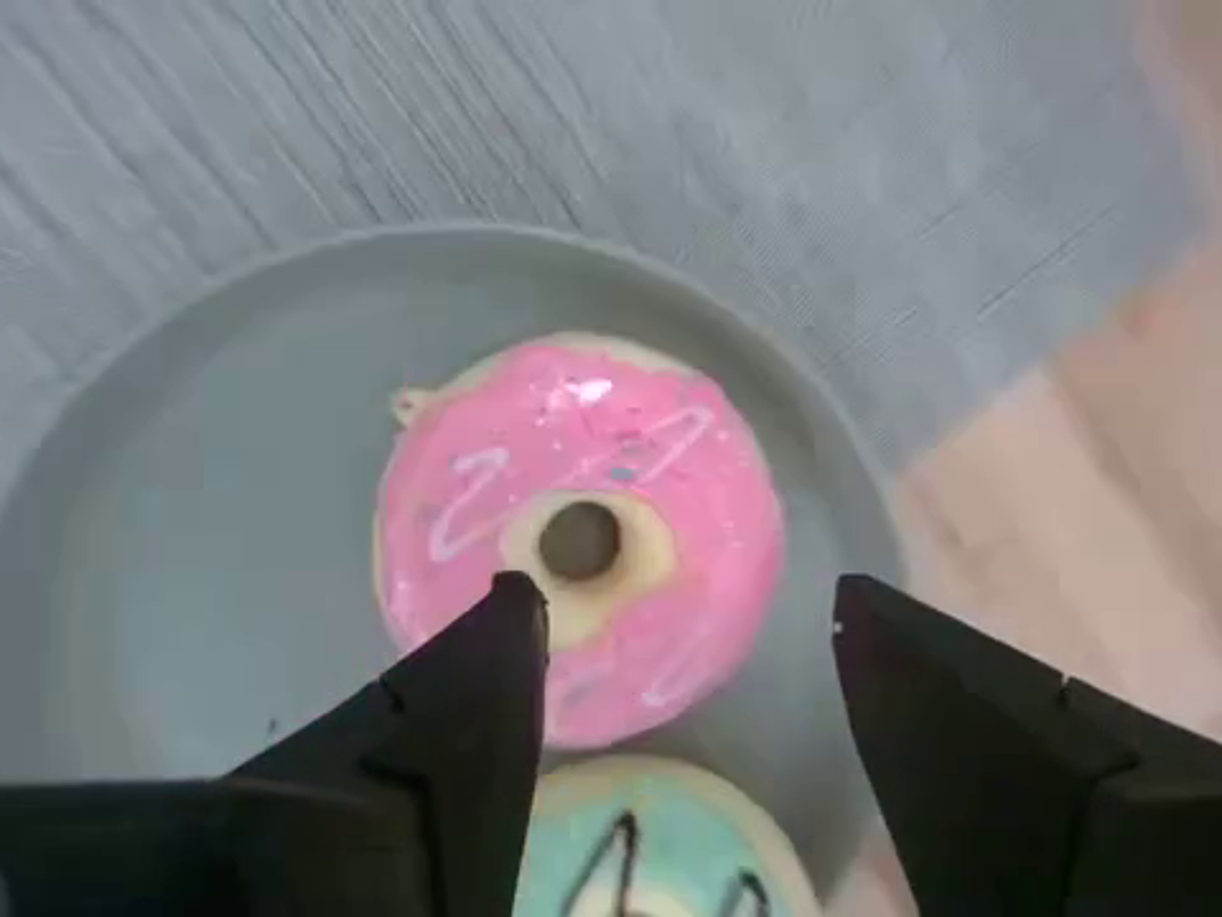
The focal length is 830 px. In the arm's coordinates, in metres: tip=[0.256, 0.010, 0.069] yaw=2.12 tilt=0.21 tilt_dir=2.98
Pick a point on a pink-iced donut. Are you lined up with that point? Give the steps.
Pink-iced donut: at (579, 472)
Where the gripper would land: (637, 517)
Offset right in the image ~ -0.011 m
Offset up in the image ~ 0.008 m
Image right, in the arm's axes = (cos(yaw), sin(yaw)) = (cos(2.12), sin(2.12)) = (-0.522, 0.853)
Image up, in the arm's axes = (-sin(yaw), cos(yaw)) = (-0.853, -0.522)
Move = offset right * image right + offset up * image up = -0.011 * (-0.522, 0.853) + 0.008 * (-0.853, -0.522) = (-0.001, -0.014) m
Goal = tip + move = (0.256, 0.010) + (-0.001, -0.014) = (0.255, -0.004) m
Length of the move = sqrt((-0.001)**2 + (-0.014)**2) = 0.014 m
Lined up (within 0.02 m)? 0.014 < 0.02, so yes
